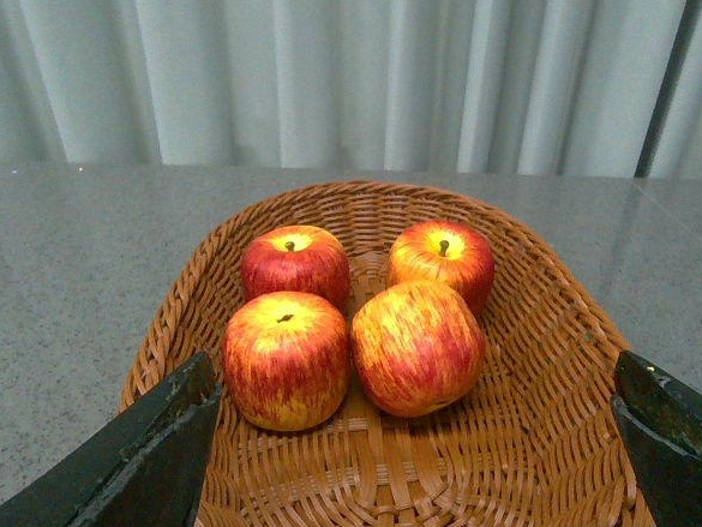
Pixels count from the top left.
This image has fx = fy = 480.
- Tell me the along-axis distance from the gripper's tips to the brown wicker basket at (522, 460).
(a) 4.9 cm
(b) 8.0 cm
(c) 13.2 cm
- b
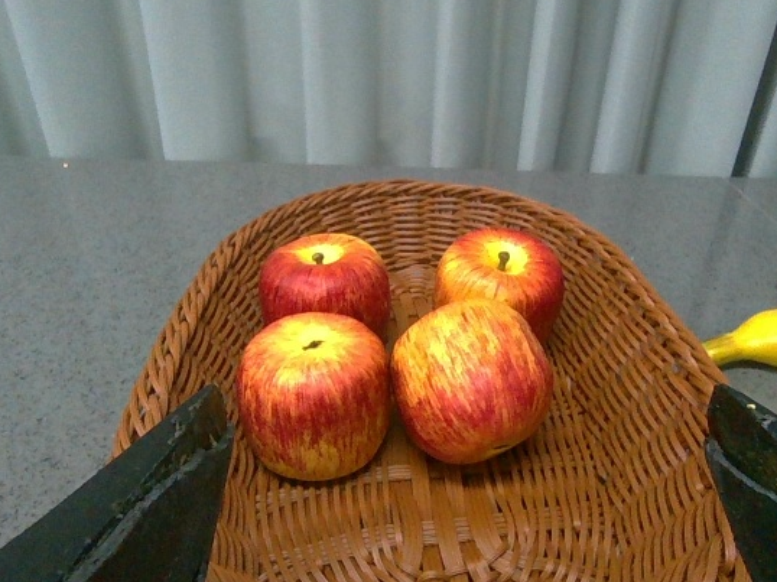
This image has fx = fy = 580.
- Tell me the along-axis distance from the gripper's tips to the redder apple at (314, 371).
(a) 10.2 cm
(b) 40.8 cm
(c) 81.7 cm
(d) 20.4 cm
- a
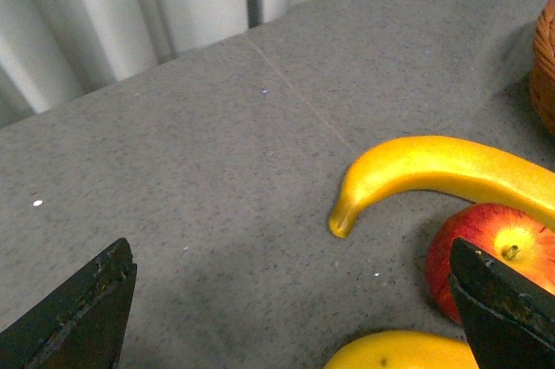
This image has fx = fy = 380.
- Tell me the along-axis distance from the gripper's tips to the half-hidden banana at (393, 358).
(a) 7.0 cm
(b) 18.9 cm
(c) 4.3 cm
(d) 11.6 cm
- c
